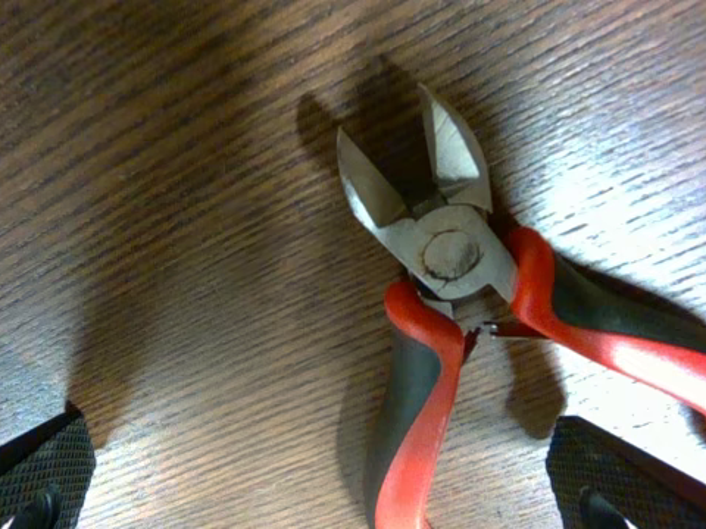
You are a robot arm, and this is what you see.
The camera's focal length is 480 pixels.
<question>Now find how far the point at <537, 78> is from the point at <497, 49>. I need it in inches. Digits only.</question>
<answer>0.3</answer>
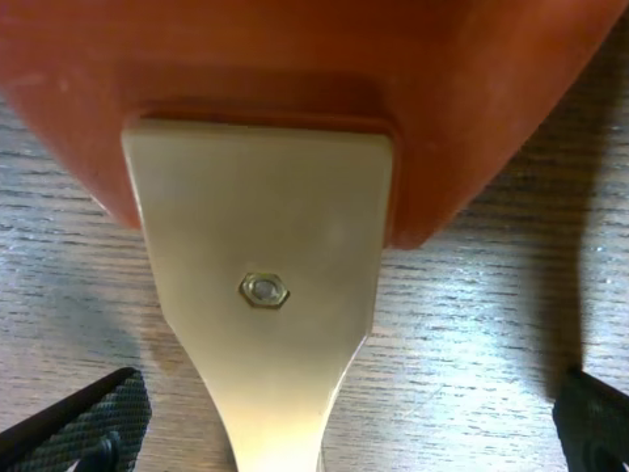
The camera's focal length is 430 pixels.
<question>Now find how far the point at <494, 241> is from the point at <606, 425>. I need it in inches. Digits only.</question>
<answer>1.5</answer>
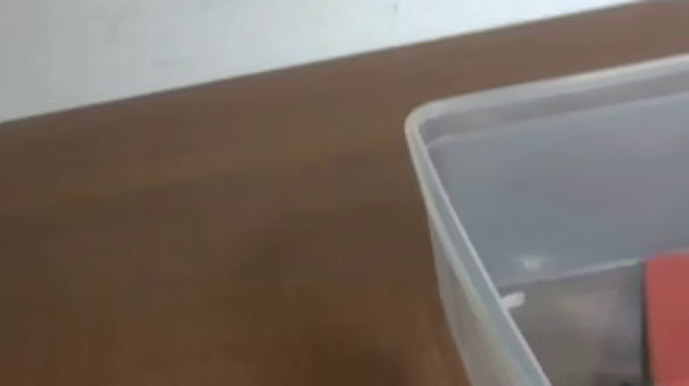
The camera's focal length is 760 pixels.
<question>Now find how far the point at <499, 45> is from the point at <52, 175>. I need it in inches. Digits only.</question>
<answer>14.1</answer>
